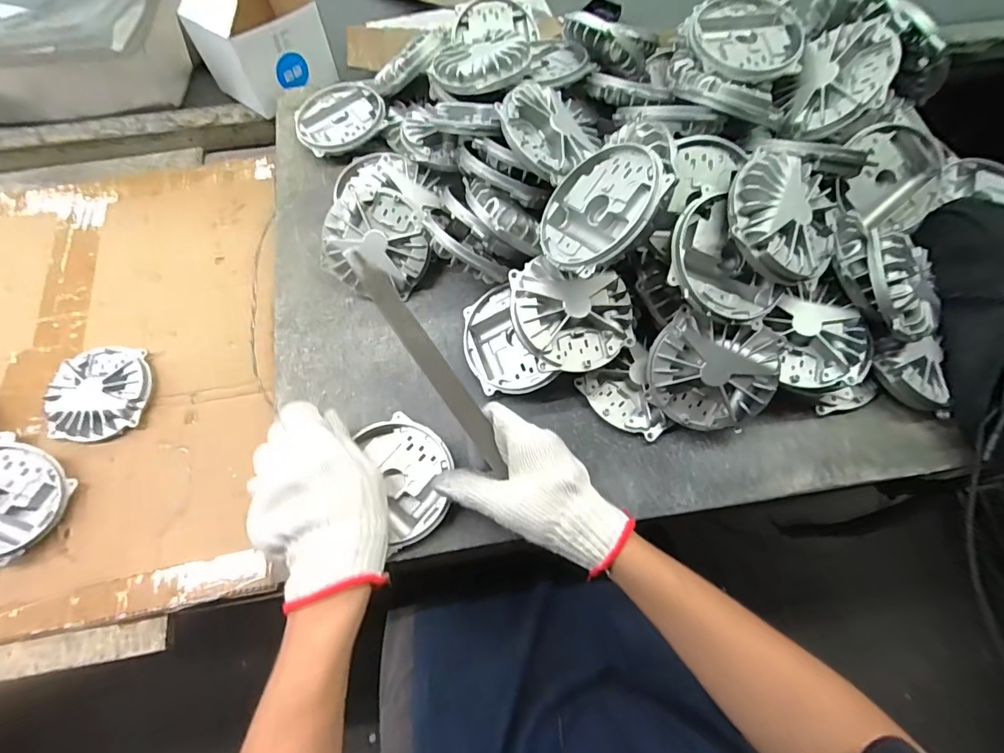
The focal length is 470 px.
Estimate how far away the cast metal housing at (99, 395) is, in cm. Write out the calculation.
Endpoints: (44, 395), (151, 395)
True size ≈ 12.2 cm
Size in pixels = 151 - 44 = 107 px
Distance = focal length × true size / size in pixels = 470 × 12.2 / 107 = 53.6 cm
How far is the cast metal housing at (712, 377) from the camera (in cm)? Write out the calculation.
Endpoints: (646, 369), (779, 369)
True size ≈ 11.8 cm
Size in pixels = 779 - 646 = 133 px
Distance = focal length × true size / size in pixels = 470 × 11.8 / 133 = 41.7 cm
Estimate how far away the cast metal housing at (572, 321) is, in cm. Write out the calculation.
Endpoints: (510, 314), (633, 314)
True size ≈ 10.9 cm
Size in pixels = 633 - 510 = 123 px
Distance = focal length × true size / size in pixels = 470 × 10.9 / 123 = 41.7 cm
